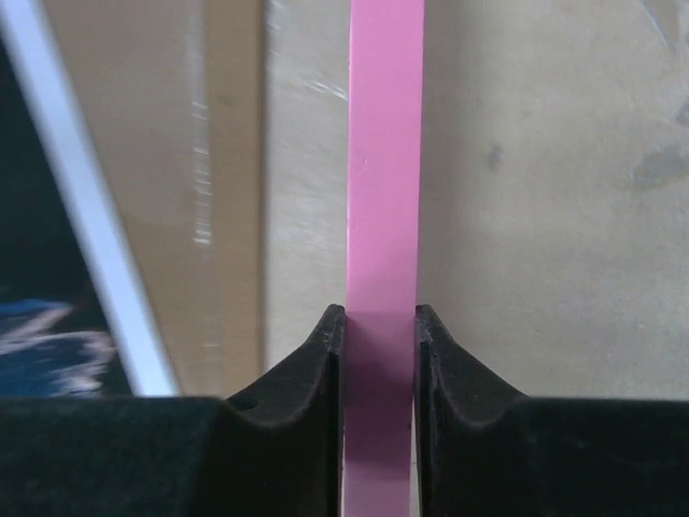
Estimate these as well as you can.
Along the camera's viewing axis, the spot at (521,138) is 6.8 in out.
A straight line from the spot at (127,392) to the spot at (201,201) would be 3.5 in long.
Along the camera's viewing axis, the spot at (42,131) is 8.0 in out.
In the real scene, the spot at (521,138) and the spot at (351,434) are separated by 4.9 in, point to point.
